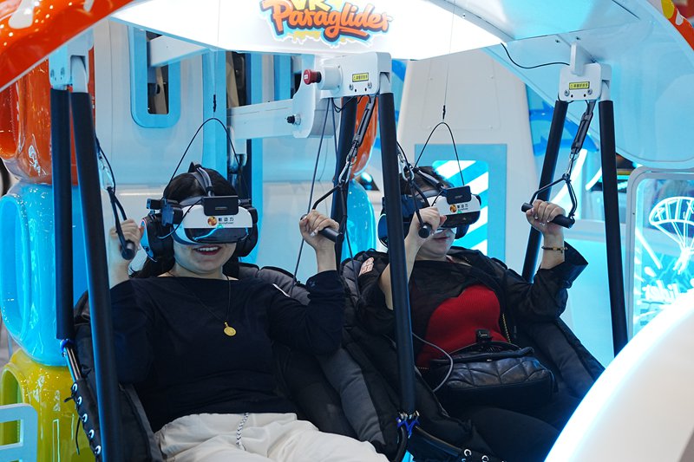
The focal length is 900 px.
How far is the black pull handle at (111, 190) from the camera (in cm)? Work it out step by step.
Edge pixels: (96, 135), (128, 260)
Physical size ≈ 29.2 cm
Apparent size = sqrt((128 - 96)^2 + (260 - 135)^2) = 129 px
Depth = focal length * physical size / apparent size = 900 * 29.2 / 129 = 203.7 cm
